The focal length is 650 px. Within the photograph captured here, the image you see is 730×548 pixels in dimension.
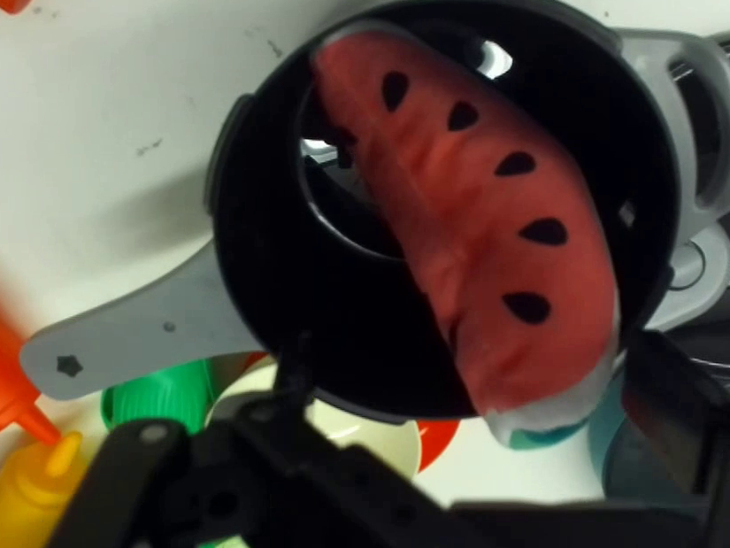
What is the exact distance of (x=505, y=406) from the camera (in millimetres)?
156

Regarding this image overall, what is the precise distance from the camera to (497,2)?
0.459ft

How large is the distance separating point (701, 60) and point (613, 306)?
0.06 metres

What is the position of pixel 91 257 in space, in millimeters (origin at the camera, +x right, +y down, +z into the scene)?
(-106, -6, 247)

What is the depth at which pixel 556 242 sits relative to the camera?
14.5cm

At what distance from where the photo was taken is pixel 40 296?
25.3cm

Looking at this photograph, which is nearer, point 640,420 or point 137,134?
point 640,420

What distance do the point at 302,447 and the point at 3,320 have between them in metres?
0.20

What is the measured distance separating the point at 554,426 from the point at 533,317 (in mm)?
28

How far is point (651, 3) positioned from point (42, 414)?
27.2cm

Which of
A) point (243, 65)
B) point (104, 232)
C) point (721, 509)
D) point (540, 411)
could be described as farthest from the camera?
point (104, 232)

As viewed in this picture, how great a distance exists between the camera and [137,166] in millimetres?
233

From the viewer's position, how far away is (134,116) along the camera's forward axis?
0.738 ft

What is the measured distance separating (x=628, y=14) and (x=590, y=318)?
12.7 centimetres

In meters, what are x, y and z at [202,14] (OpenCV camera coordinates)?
(-0.054, -0.085, 0.212)

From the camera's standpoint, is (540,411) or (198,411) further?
(198,411)

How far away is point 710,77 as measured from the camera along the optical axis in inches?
6.15

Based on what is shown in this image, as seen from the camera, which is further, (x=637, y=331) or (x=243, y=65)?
(x=243, y=65)

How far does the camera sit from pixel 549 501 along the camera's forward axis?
0.32 meters

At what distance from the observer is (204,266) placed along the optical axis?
0.17 metres

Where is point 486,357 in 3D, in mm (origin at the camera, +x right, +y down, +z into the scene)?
(29, 20, 155)

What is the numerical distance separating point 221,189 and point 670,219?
0.11 meters

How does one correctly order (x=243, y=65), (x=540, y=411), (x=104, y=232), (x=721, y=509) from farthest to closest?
1. (x=104, y=232)
2. (x=243, y=65)
3. (x=540, y=411)
4. (x=721, y=509)
